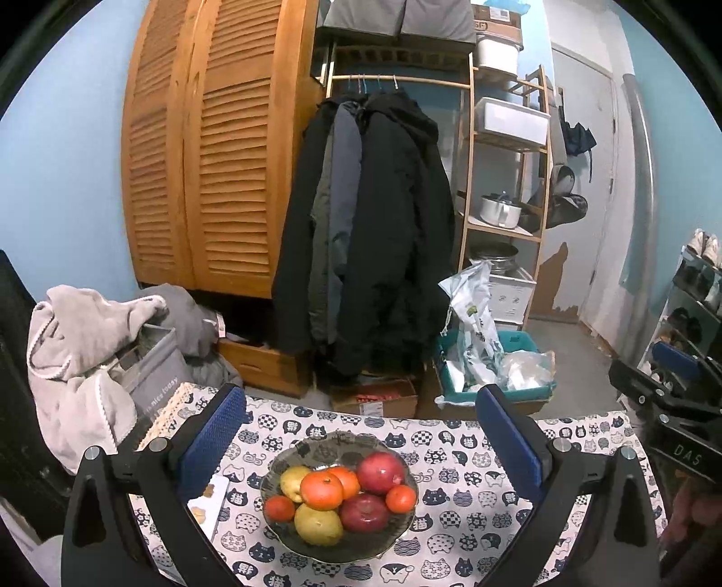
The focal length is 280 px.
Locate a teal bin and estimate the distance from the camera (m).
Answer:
(492, 375), 0.696 m

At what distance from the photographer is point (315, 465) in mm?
442

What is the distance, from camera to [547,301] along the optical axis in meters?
1.642

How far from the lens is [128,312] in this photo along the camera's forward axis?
1.768 ft

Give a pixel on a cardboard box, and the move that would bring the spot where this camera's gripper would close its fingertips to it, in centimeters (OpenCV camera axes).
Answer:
(375, 400), offset (5.3, 27.8, 74.3)

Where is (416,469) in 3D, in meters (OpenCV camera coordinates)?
(0.101, 0.292, 0.423)

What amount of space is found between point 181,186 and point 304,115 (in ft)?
1.479

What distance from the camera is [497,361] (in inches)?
27.47

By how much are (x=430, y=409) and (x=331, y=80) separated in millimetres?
1108

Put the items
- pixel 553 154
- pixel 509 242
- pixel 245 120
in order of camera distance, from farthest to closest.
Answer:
pixel 509 242 > pixel 553 154 > pixel 245 120

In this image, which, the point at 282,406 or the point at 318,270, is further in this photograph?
the point at 318,270

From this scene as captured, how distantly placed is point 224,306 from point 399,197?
2.603 feet

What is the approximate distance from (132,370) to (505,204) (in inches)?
43.27

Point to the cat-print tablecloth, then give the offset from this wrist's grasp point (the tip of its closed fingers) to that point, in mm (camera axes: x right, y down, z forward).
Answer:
[451,533], offset (142, 315, 168)

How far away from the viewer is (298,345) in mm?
767

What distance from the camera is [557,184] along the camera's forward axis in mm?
736

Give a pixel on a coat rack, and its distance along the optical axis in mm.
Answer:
(375, 235), 620 mm

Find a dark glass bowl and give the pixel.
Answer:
[316,447]

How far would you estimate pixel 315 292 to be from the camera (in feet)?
2.293

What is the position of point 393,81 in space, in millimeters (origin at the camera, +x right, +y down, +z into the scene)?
(111, -727, 684)

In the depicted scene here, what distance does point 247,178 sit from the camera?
0.671 metres

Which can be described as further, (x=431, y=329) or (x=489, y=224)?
(x=489, y=224)

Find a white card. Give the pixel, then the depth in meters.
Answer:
(209, 501), 0.327 meters
